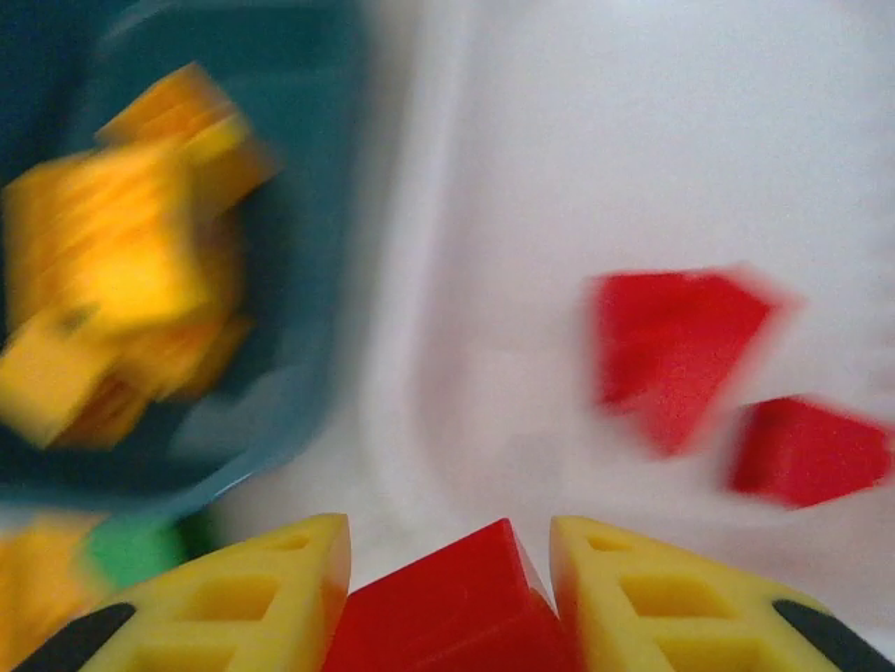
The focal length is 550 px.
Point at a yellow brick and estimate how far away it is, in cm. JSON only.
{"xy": [129, 266], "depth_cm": 16.1}
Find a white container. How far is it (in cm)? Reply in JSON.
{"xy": [589, 139], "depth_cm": 21.5}
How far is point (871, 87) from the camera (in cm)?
20.2
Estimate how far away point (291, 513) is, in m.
0.203
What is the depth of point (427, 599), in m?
0.088
